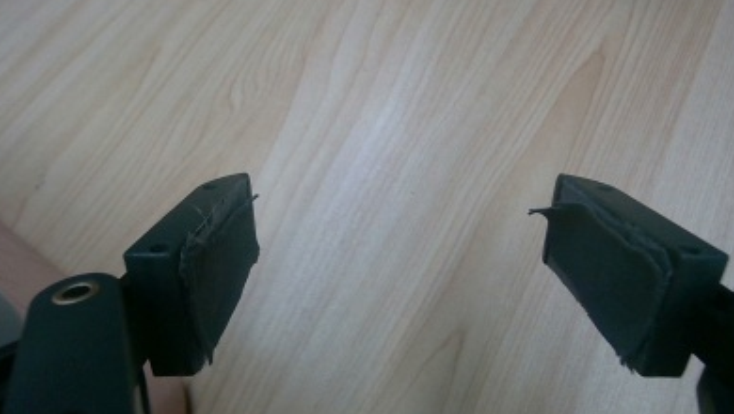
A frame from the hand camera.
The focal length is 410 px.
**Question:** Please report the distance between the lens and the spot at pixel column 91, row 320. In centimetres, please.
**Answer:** about 6.2 centimetres

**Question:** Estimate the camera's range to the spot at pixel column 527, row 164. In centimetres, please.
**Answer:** about 17.1 centimetres

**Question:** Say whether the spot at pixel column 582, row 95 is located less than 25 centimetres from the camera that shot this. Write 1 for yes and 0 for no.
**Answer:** 1

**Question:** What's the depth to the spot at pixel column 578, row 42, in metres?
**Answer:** about 0.191 metres

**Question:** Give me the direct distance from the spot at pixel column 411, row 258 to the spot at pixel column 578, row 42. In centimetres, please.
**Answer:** about 13.2 centimetres

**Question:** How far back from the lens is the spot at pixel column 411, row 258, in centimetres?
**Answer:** about 16.4 centimetres

